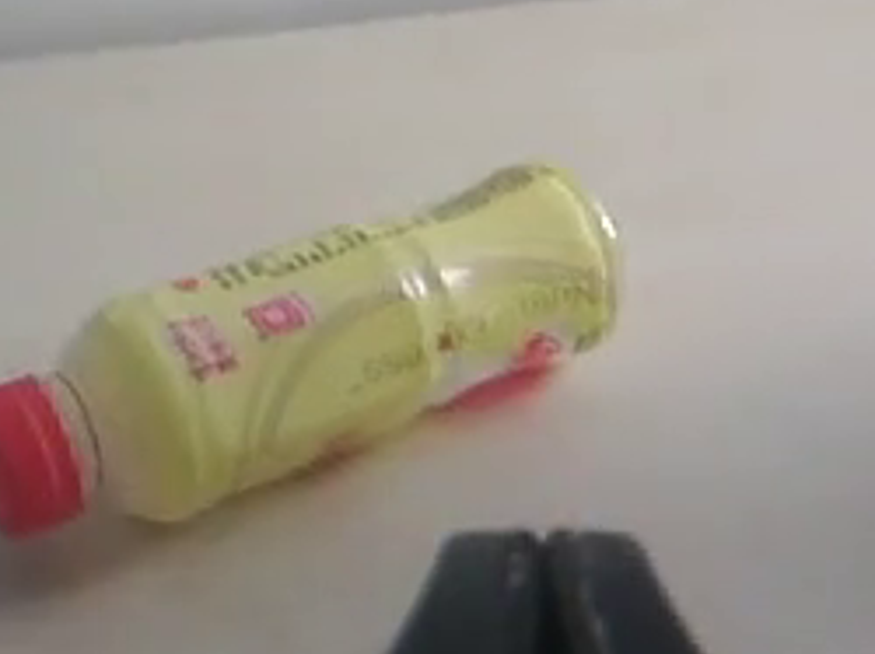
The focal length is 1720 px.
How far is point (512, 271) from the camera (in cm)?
51.9
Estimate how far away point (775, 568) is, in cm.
50.8
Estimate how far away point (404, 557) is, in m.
0.495
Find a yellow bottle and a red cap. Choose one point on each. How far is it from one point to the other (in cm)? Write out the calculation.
Yellow bottle: pixel (253, 368), depth ≈ 47.1 cm
Red cap: pixel (22, 456), depth ≈ 45.1 cm
Offset across the image ≈ 6.1 cm
Depth offset = 47.1 - 45.1 = 2.0 cm
Total distance = √(offset across the image² + depth offset²) = √(6.1² + 2.0²) = 6.4 cm
